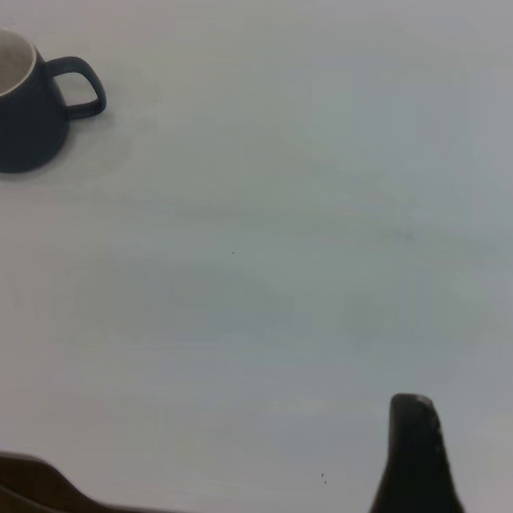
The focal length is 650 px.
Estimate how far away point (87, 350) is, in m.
0.48
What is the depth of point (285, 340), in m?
0.49
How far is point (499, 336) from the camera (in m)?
0.50
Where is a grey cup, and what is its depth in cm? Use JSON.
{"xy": [13, 106], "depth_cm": 49.0}
